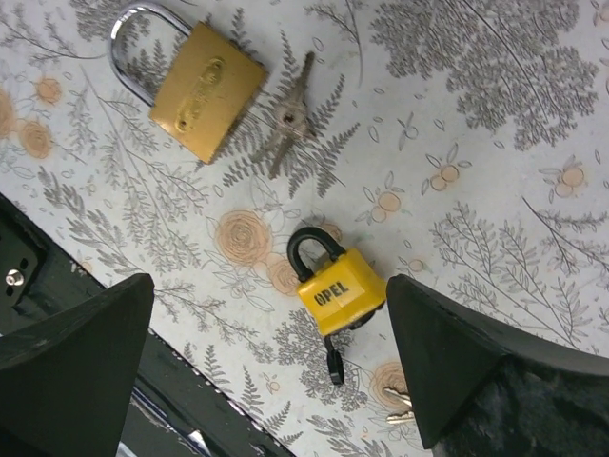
How far off is the surface at <0, 219> from whoever took this picture? Round it. Spell it out. Thirty-one centimetres.
How far off is the surface at <304, 166> from whoever took this picture? Round it. Spell it out. Twenty-six centimetres.
From this vantage point, how far off is the surface at <441, 242>? Round it. Spell it out. Twenty-five centimetres.
Looking at this photo, what's the depth of the surface at <418, 160>? Round it. Spell it out. Twenty-four centimetres.
